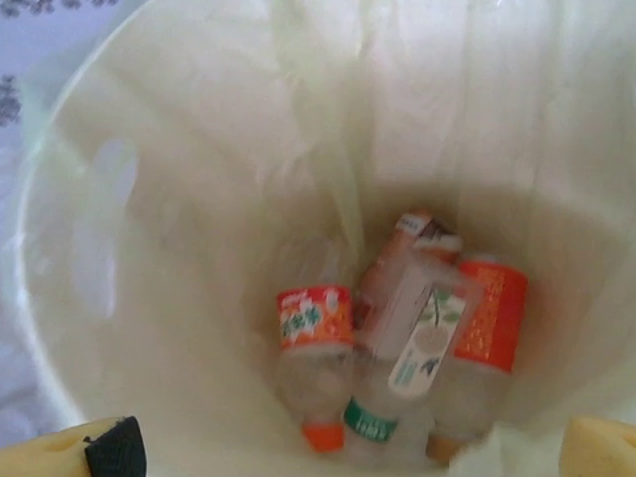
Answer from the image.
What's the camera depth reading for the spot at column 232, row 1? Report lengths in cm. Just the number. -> 25.9
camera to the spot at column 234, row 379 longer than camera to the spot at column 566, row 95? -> yep
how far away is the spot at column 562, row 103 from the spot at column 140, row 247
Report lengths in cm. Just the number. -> 22.7
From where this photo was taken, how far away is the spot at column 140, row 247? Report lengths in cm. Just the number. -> 25.8
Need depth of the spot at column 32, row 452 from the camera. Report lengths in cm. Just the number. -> 7.8
